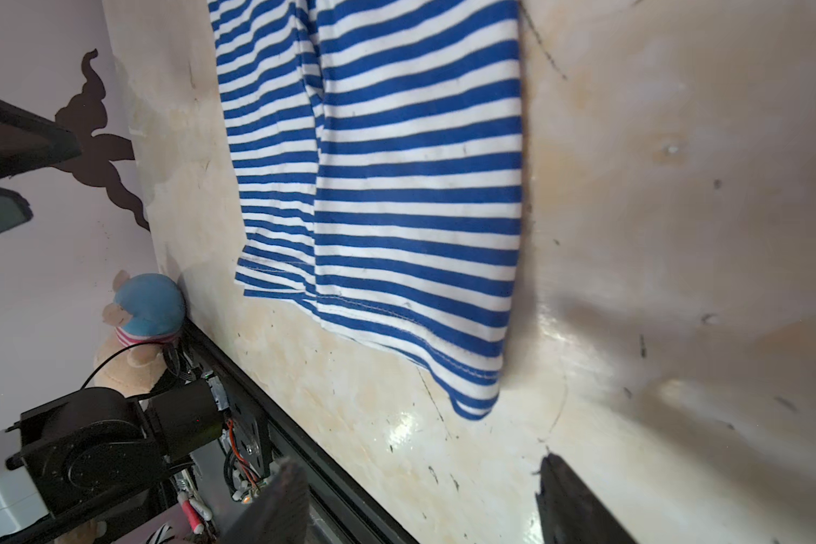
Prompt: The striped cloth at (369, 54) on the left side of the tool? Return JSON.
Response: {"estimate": true}

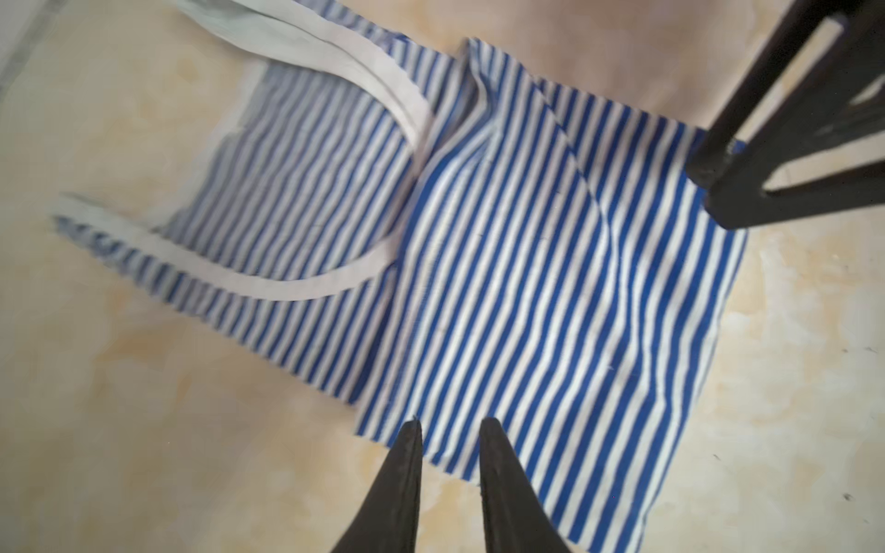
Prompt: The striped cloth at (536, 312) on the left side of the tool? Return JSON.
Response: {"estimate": false}

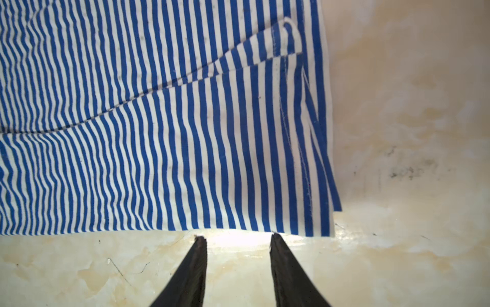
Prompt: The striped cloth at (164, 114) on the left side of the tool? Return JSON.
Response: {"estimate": true}

